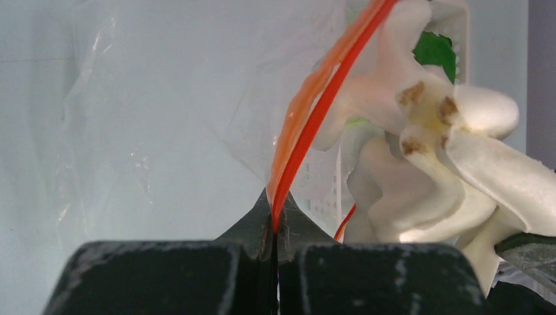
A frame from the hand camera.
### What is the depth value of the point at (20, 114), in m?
Maybe 0.271 m.

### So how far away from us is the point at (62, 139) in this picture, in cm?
Approximately 28.4 cm.

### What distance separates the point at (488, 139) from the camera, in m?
Maybe 0.074 m.

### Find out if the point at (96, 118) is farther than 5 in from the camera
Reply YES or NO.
YES

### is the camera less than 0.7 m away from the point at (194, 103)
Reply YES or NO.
YES

